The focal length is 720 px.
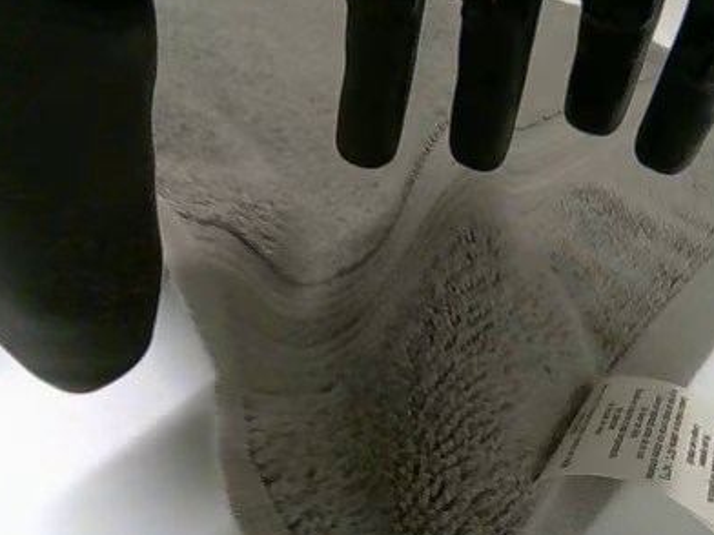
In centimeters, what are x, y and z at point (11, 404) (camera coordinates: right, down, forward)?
(-13.4, 5.4, 28.0)

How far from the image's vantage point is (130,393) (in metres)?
0.288

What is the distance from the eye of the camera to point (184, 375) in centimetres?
29.5

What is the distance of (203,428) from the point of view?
0.920ft

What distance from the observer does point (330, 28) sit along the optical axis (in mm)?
480

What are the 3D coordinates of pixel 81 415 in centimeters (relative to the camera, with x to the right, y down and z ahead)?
(-10.8, 5.8, 28.0)

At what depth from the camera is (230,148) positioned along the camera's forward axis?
0.383 m

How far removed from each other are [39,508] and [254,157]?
200 mm

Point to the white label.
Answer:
(680, 468)

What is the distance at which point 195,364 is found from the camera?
0.981 feet

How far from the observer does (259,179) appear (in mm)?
367

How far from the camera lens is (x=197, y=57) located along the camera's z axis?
44.2 centimetres

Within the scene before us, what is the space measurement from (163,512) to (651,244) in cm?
27.2
